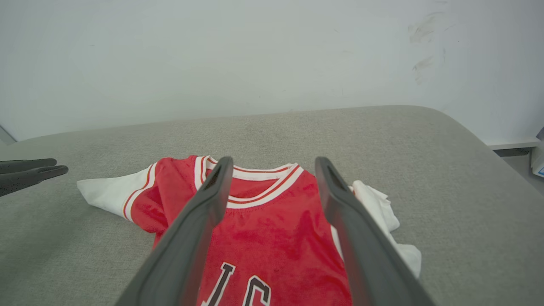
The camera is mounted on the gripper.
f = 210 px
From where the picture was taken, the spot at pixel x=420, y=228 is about 0.219 m away.
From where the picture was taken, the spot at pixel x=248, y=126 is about 0.411 m away.
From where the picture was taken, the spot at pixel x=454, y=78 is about 0.554 m away.
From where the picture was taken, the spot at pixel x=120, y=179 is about 0.305 m away.
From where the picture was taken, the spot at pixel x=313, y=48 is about 0.521 m away.
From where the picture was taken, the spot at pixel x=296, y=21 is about 0.486 m away.
